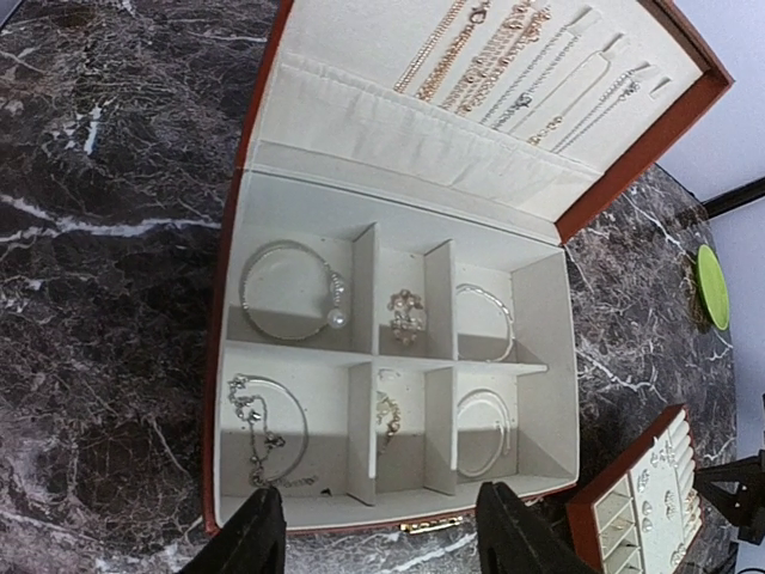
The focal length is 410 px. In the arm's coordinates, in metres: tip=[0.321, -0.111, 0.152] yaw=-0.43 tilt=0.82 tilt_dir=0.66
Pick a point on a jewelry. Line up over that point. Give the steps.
Jewelry: at (336, 317)
Where the gripper would land: (269, 450)
Offset right in the image ≈ 0.035 m
Offset up in the image ≈ 0.078 m
Image right, in the arm's axes = (cos(yaw), sin(yaw)) = (cos(-0.43), sin(-0.43)) = (0.909, -0.417)
Image up, in the arm's axes = (-sin(yaw), cos(yaw)) = (0.417, 0.909)
Move = offset right · image right + offset up · image up = 0.035 · (0.909, -0.417) + 0.078 · (0.417, 0.909) = (0.064, 0.056) m
Goal = tip + move = (0.321, -0.111) + (0.064, 0.056) = (0.385, -0.055) m
Length of the move = √(0.064² + 0.056²) = 0.085 m
Lined up before moving (within 0.02 m)? 0.085 ≥ 0.02, so no
